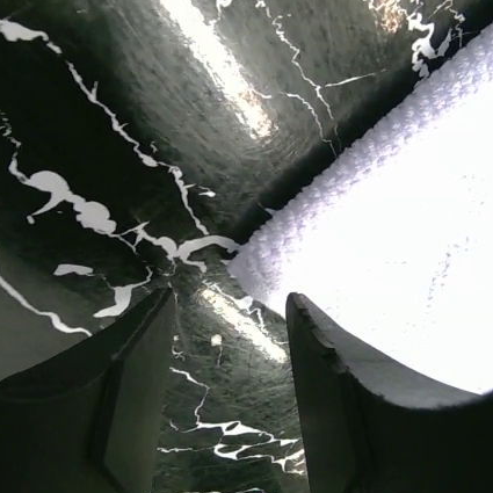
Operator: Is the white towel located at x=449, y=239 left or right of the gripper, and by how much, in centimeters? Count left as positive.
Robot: -9.1
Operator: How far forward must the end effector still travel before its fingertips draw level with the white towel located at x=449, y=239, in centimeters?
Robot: 4.2
